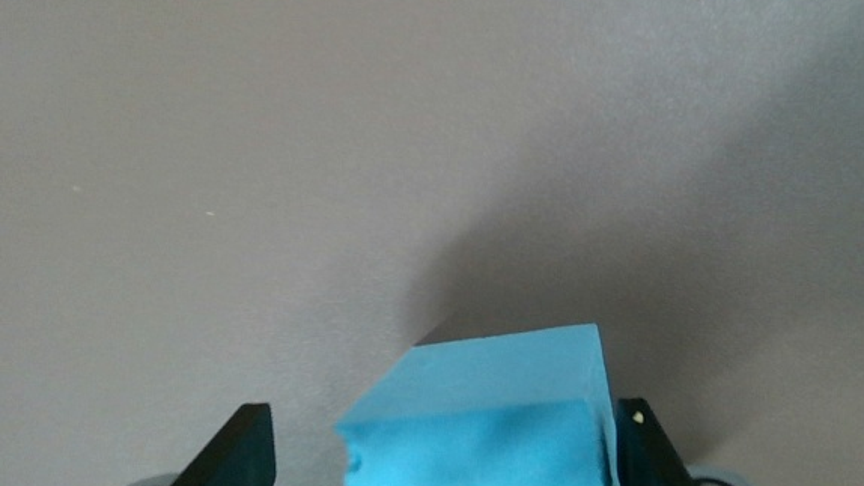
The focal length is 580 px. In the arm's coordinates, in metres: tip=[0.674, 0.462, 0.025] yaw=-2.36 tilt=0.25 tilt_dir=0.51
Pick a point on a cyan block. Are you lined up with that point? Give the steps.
Cyan block: pixel (488, 450)
Where the gripper would land: (446, 408)
Error right in the image ≈ 0.019 m
Error up in the image ≈ 0.006 m, ignoring height (the point only appears below the landing spot because of the viewpoint)
Image right, in the arm's axes = (cos(yaw), sin(yaw)) = (cos(-2.36), sin(-2.36)) = (-0.710, -0.704)
Image up, in the arm's axes = (-sin(yaw), cos(yaw)) = (0.704, -0.710)
Move = error right × image right + error up × image up = 0.019 × (-0.710, -0.704) + 0.006 × (0.704, -0.710) = (-0.009, -0.018) m
Goal = tip + move = (0.674, 0.462) + (-0.009, -0.018) = (0.665, 0.444) m
Distance to move = √((-0.009)² + (-0.018)²) = 0.02012 m
Lined up (within 0.02 m)? 0.02012 ≥ 0.02, so no
